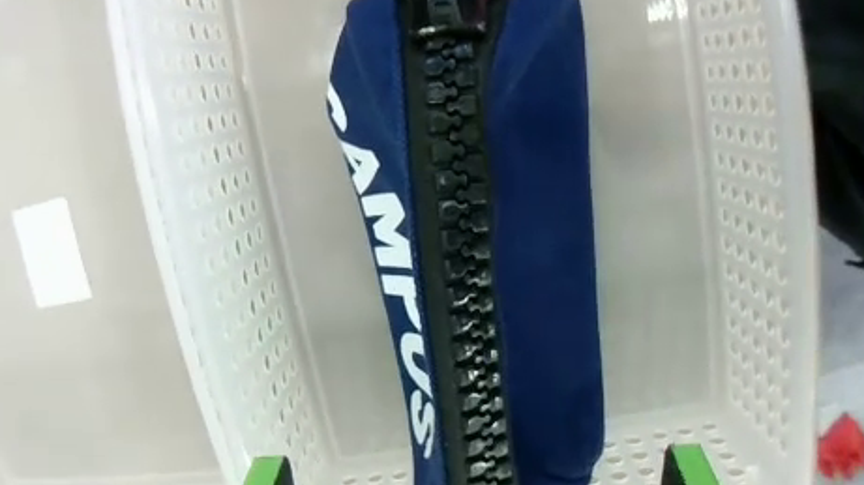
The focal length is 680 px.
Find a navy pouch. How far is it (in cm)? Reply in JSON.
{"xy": [458, 102], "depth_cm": 17.8}
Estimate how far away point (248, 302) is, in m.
0.25
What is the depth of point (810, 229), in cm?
21.0
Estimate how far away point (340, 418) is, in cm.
30.3
